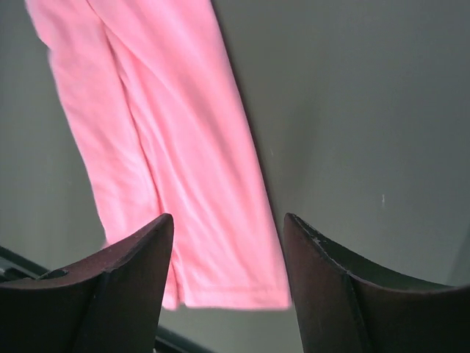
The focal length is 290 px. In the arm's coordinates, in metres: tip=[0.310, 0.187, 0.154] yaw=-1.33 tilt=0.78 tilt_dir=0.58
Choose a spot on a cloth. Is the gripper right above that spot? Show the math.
Cloth: at (149, 95)
Spot straight below the gripper: (274, 179)
Gap right in the image ≈ -0.133 m
Gap up in the image ≈ 0.082 m
Image right, in the arm's axes = (cos(yaw), sin(yaw)) = (cos(-1.33), sin(-1.33)) = (0.238, -0.971)
Image up, in the arm's axes = (-sin(yaw), cos(yaw)) = (0.971, 0.238)
Move = gap right · image right + gap up · image up = -0.133 · (0.238, -0.971) + 0.082 · (0.971, 0.238) = (0.048, 0.149) m
Target = tip + move = (0.310, 0.187) + (0.048, 0.149) = (0.358, 0.336) m
Distance to move = √(0.048² + 0.149²) = 0.157 m
Lined up (within 0.02 m)? 0.157 ≥ 0.02, so no
